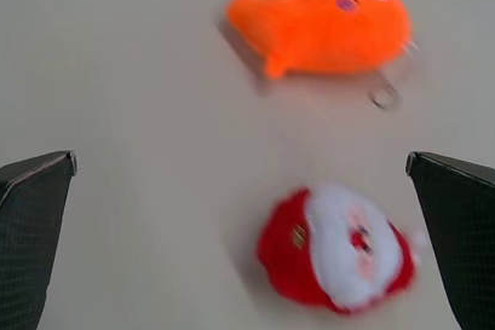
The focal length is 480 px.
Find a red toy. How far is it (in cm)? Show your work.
Location: (339, 253)
Opposite edges: (308, 305), (367, 200)
Apparent span = √((367 − 308)² + (305 − 200)²) = 120 px
Physical span ≈ 5.3 cm
Distance = focal length × physical span / apparent span = 480 × 5.3 / 120 = 21.2 cm
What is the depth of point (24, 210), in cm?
7.6
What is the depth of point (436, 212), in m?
0.092
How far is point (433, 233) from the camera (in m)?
0.093
